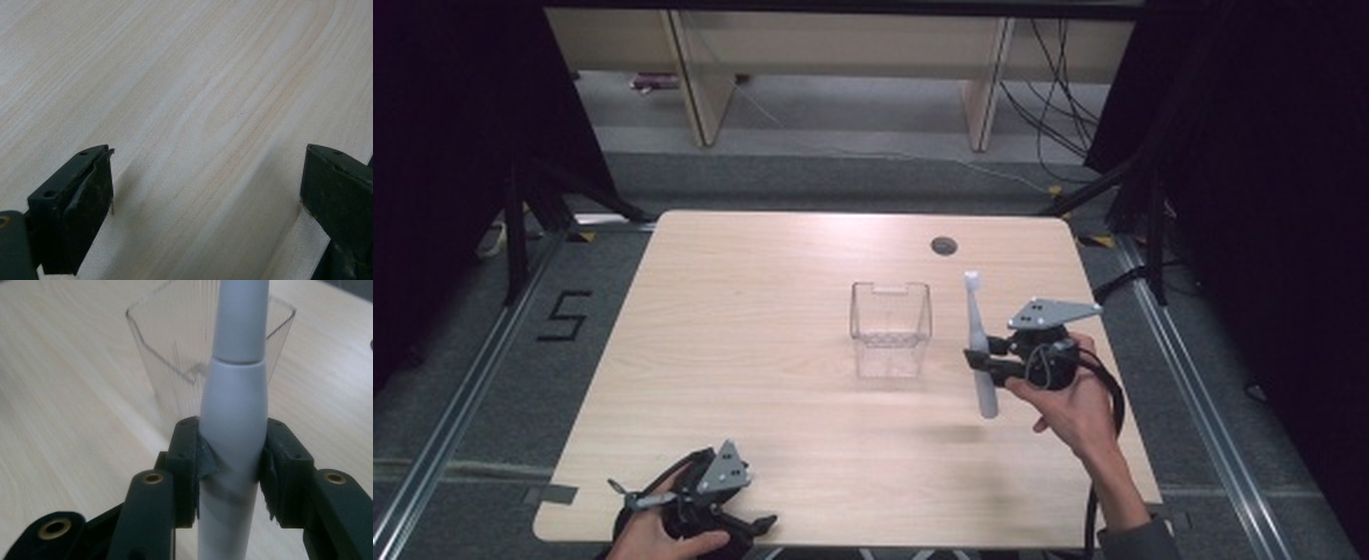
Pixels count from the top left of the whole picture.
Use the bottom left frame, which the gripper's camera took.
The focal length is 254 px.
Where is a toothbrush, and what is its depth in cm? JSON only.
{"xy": [233, 405], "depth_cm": 8.1}
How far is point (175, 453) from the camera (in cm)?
7.5
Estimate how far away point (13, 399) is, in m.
0.296
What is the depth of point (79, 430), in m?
0.270
